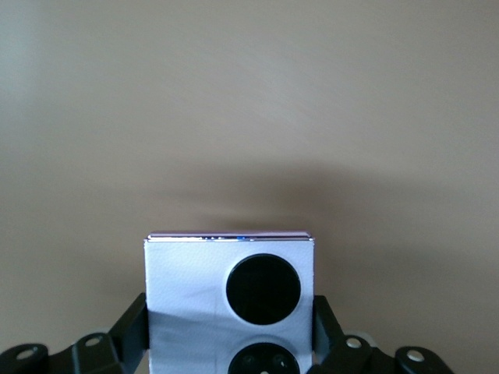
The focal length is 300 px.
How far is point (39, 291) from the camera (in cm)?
25.9
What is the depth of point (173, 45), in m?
0.209
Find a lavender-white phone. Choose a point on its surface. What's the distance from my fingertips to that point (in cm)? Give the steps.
Where the fingertips would meet: at (233, 304), depth ≈ 16.4 cm
Lavender-white phone: at (230, 299), depth ≈ 12.6 cm
Ahead = object depth − fingertip depth = 12.6 − 16.4 = -3.8 cm
Right of the fingertips ≈ 0.1 cm
Down from the fingertips ≈ -1.7 cm
Total distance = √(ahead² + right² + down²) = √((-3.8)² + 0.1² + (-1.7)²) = 4.2 cm
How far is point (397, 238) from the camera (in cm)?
21.2
